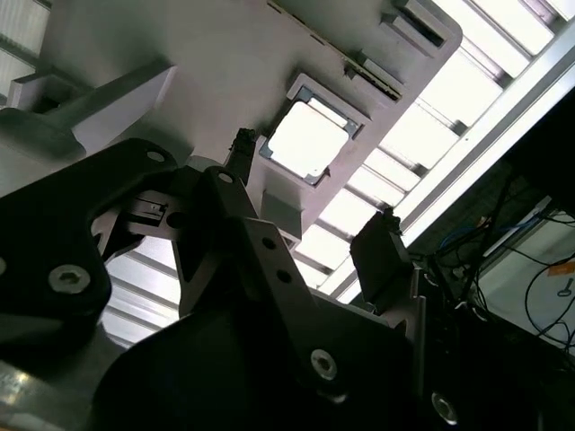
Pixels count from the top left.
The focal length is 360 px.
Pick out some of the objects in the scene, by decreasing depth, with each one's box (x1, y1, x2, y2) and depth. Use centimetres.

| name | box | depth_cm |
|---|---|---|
| orange object | [548, 261, 575, 277] | 122.0 |
| white square object | [295, 259, 328, 289] | 33.0 |
| white square object | [296, 224, 349, 269] | 31.0 |
| white square object | [319, 189, 376, 235] | 29.2 |
| white square object | [382, 104, 458, 169] | 25.7 |
| white square object | [420, 51, 503, 127] | 23.9 |
| white square object | [268, 101, 349, 178] | 23.7 |

